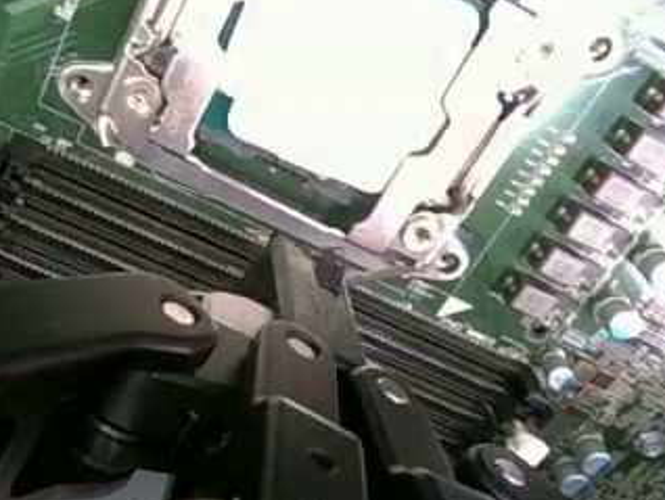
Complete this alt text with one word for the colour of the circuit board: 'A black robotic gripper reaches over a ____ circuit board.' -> Green
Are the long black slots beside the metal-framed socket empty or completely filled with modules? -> The slots that can be seen look empty.
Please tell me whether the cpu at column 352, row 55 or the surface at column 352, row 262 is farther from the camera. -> The surface at column 352, row 262
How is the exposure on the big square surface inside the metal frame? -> Overexposed, washed out to white
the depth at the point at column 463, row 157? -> ~18.6cm
